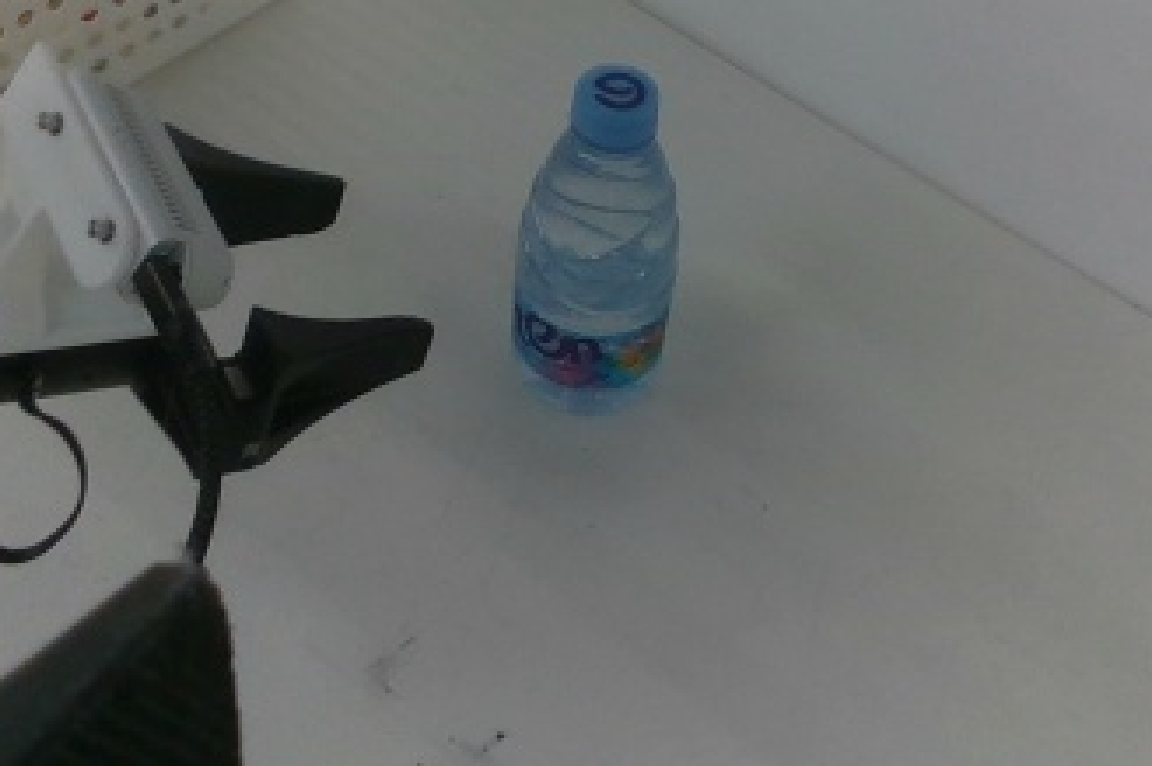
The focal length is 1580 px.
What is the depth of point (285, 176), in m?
0.565
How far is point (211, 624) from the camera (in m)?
0.113
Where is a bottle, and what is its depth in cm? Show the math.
Pixel: (600, 232)
Edges: (523, 231), (676, 246)
Span in the image = √((676 - 523)² + (246 - 231)²) = 154 px
Real span ≈ 5.9 cm
Distance from the camera = focal length · real span / span in the image = 1580 · 5.9 / 154 = 60.5 cm
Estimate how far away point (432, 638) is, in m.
0.609
